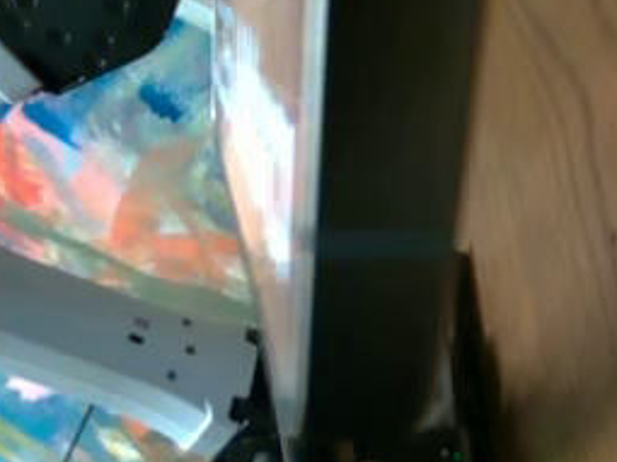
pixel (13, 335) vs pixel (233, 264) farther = pixel (233, 264)
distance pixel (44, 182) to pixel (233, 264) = 28.6 centimetres
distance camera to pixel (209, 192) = 107.1 centimetres
